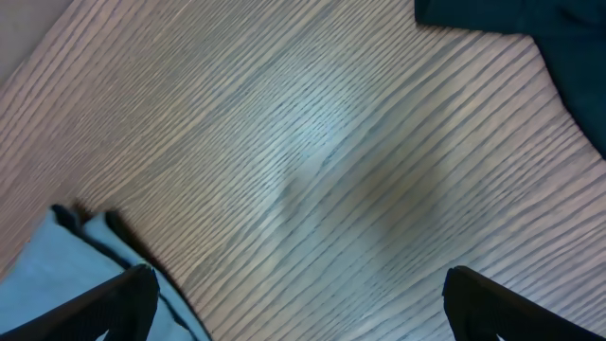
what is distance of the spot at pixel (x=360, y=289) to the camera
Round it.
Approximately 25 centimeters
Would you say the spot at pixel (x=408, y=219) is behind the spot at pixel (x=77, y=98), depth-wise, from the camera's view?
No
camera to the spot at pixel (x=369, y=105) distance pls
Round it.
Approximately 24 centimeters
